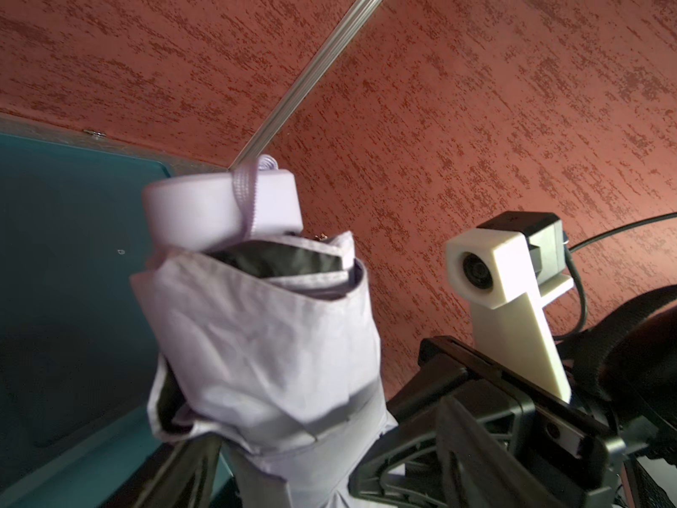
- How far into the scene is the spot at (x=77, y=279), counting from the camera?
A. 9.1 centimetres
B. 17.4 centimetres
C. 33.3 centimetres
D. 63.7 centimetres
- B
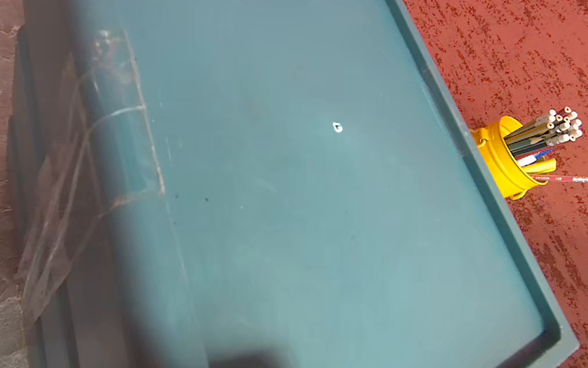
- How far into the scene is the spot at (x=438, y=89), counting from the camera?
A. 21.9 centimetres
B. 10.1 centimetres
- A
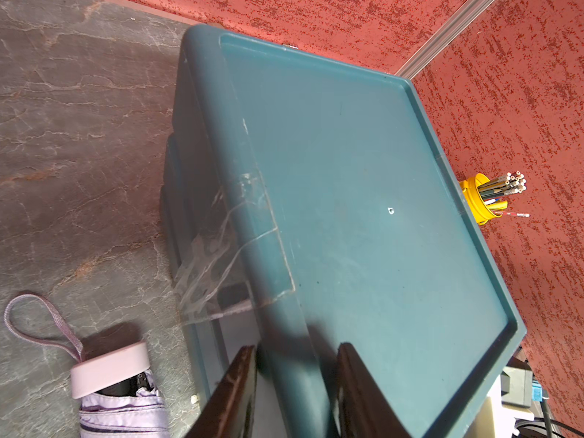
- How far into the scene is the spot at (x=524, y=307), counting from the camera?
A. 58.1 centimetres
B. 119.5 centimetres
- A
